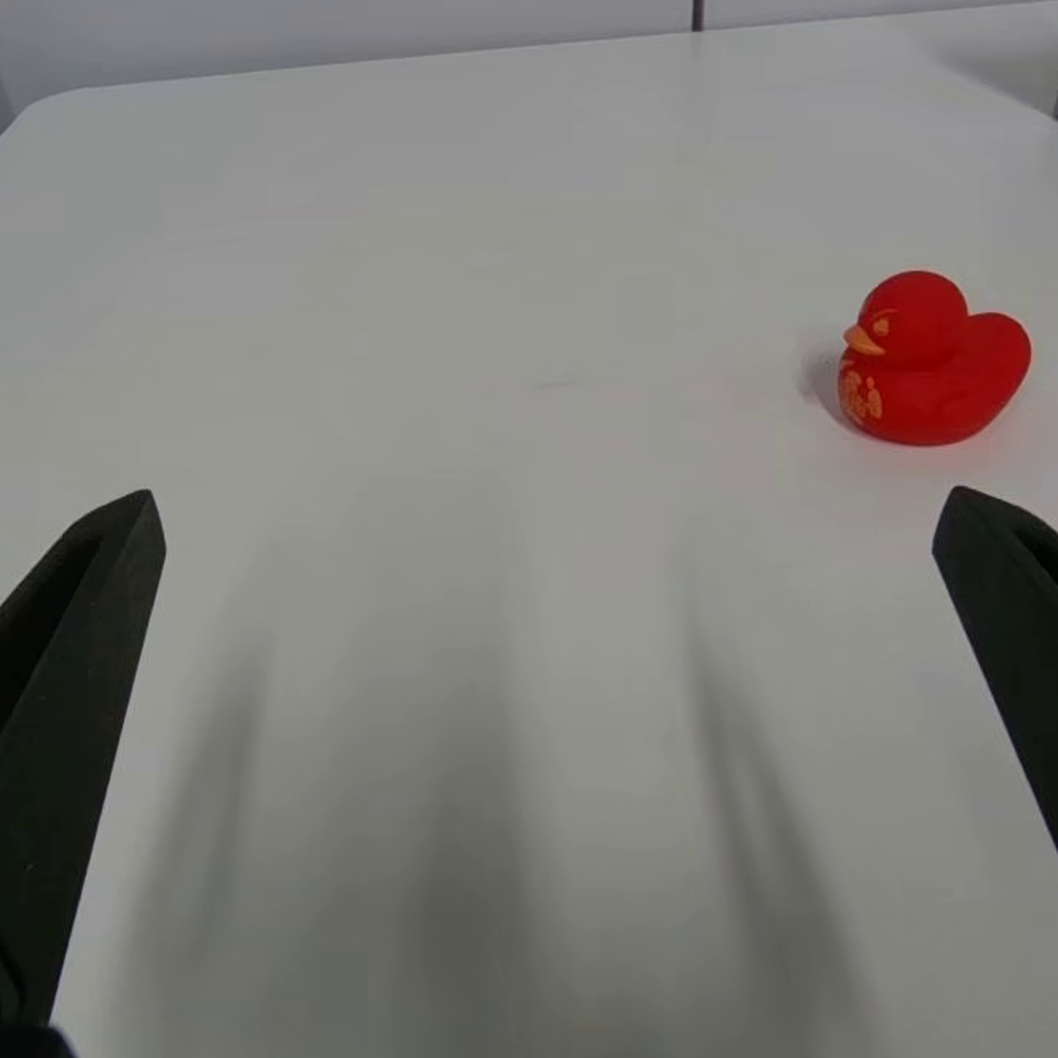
How wide should I open the fingers to get around the duck near [934, 365]? A rough figure will do.
=> 0.05 meters
What's the range from the camera to the duck near [934, 365]? A rough figure will do.
=> 0.27 meters
